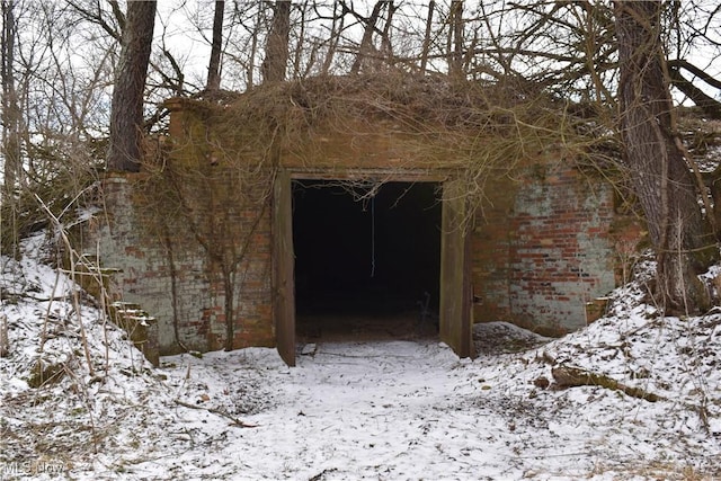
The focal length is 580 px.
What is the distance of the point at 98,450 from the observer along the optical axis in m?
4.20

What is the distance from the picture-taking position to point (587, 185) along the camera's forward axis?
8.46 m

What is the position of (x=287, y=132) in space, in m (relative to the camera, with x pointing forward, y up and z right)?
(7.94, 1.48, -1.00)

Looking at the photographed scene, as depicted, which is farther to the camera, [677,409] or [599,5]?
[599,5]

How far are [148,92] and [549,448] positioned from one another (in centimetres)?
879

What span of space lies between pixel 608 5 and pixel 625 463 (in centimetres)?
468

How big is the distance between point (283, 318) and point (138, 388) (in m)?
2.75

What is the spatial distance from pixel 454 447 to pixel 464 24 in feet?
16.6

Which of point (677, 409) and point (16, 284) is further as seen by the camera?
point (16, 284)

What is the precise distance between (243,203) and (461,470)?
17.1ft

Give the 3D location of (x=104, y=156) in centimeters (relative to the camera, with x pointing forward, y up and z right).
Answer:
(830, 121, -368)

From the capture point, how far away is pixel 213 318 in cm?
809

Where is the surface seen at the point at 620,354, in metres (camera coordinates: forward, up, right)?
(5.64, -1.11, 2.53)

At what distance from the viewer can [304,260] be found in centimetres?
1650

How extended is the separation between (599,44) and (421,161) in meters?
2.70

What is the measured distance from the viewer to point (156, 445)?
4477mm

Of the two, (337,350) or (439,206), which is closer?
(337,350)

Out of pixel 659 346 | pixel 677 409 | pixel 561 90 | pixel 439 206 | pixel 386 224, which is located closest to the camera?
pixel 677 409

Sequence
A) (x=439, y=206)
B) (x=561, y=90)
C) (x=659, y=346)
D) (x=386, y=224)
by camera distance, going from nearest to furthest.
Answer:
1. (x=659, y=346)
2. (x=561, y=90)
3. (x=439, y=206)
4. (x=386, y=224)

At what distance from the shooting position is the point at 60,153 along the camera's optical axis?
7.47 meters

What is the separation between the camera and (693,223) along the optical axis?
19.6 ft

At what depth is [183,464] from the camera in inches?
163

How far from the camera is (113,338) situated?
20.1ft
